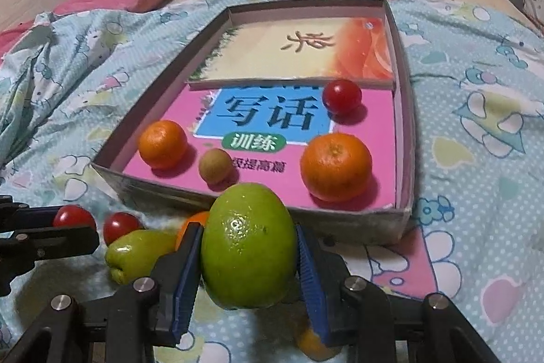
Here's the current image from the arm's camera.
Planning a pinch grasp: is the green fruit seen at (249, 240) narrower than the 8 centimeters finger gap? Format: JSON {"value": true}
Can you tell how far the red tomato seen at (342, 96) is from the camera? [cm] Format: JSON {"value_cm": 19.8}
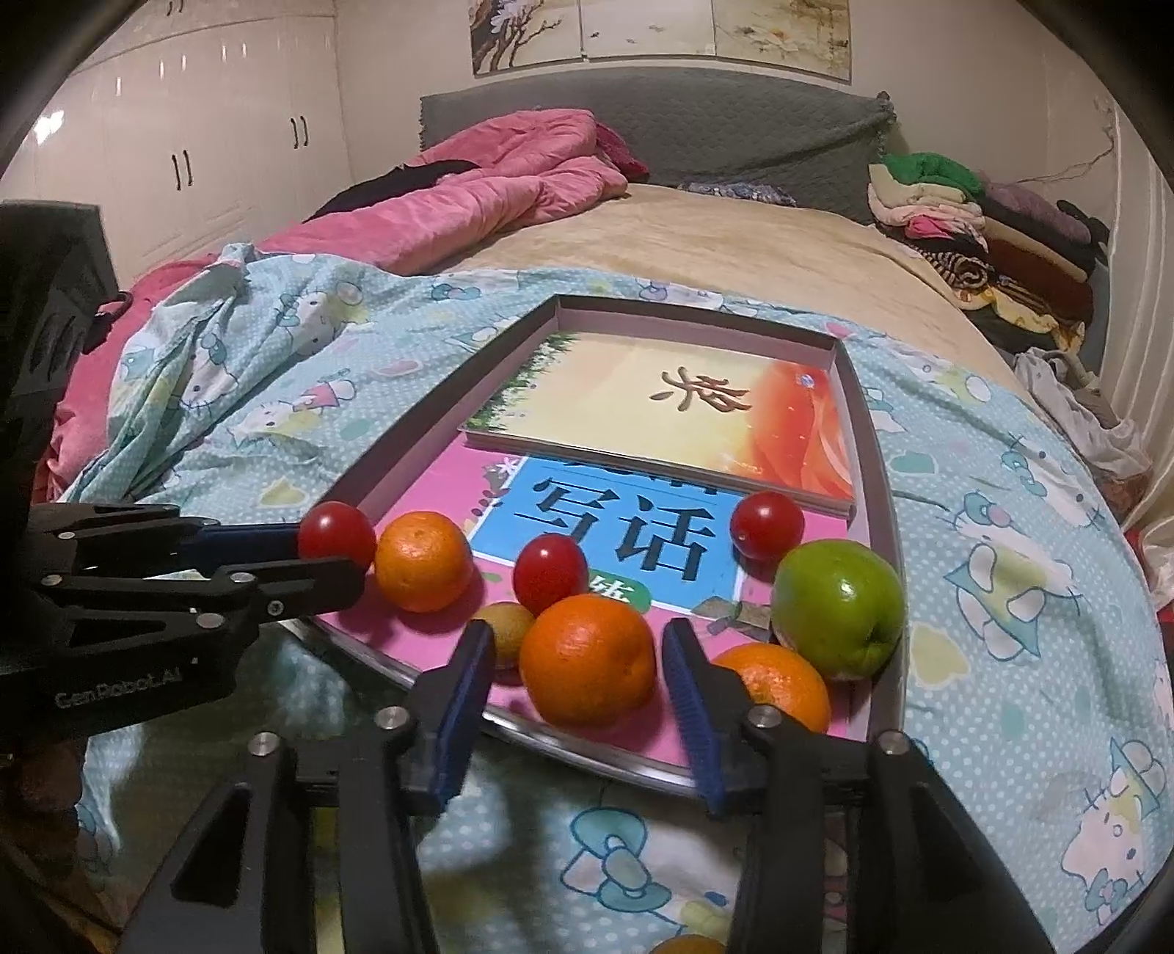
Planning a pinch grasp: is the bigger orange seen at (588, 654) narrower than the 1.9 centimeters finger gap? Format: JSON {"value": false}
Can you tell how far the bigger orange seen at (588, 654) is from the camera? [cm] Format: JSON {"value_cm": 10.6}
